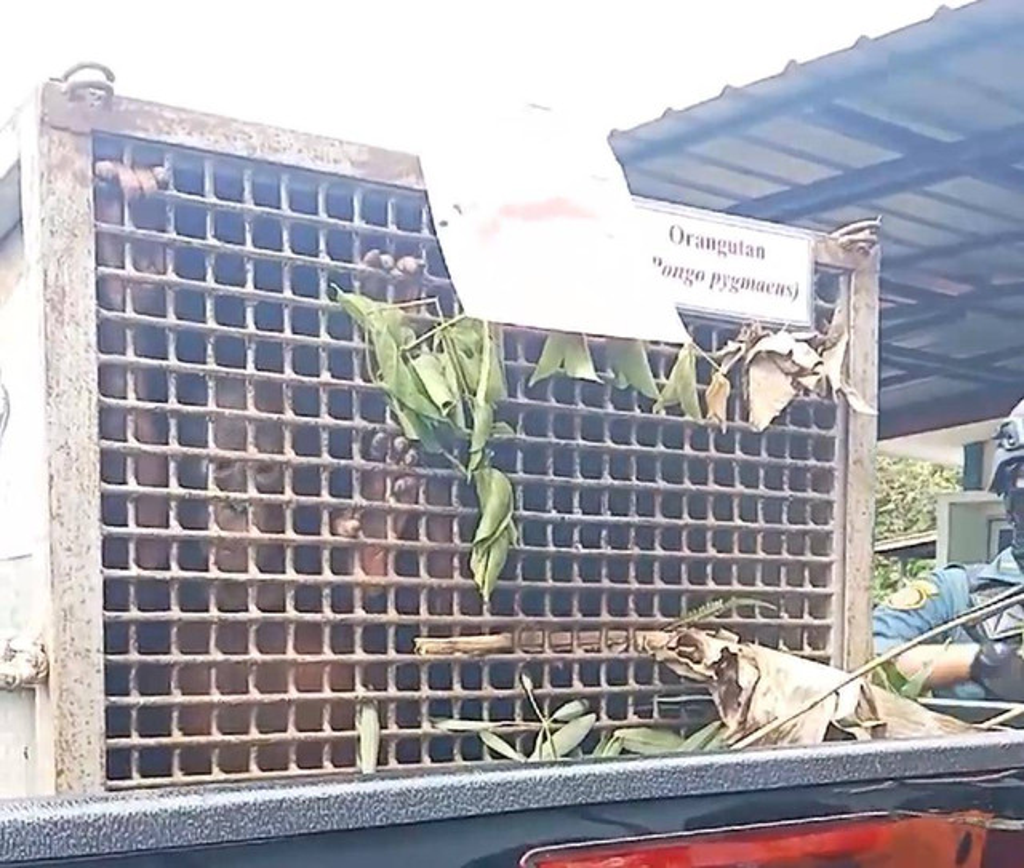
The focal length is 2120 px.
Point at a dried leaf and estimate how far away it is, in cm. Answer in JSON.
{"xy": [786, 692], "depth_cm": 271.5}
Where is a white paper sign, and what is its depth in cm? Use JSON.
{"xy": [543, 229], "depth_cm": 268.7}
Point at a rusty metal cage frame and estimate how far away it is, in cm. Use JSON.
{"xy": [77, 384], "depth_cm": 240.3}
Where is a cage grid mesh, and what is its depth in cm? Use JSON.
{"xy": [370, 520], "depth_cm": 259.8}
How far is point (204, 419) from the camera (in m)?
2.493
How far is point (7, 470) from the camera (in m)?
2.557
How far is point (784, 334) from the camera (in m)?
2.888
